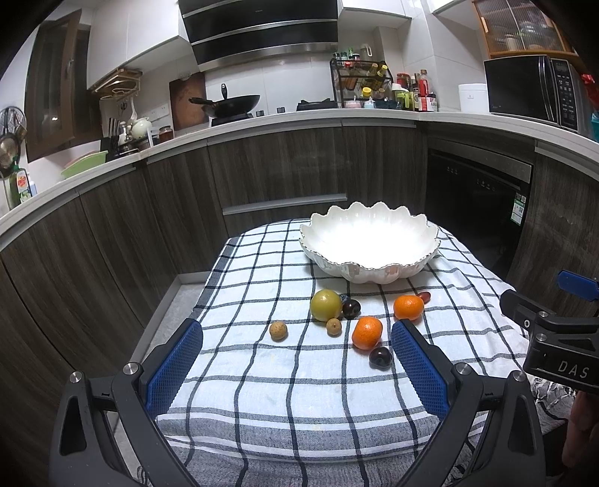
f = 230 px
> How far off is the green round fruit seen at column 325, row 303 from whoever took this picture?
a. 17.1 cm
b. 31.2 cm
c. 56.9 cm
b. 31.2 cm
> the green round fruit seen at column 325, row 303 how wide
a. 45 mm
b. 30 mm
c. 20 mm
a. 45 mm
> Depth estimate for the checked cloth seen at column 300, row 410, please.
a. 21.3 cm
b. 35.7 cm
a. 21.3 cm
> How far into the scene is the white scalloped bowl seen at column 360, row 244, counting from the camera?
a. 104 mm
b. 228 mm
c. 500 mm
c. 500 mm
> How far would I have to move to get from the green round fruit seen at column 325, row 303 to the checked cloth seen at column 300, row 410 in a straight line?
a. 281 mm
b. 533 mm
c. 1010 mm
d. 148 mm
d. 148 mm
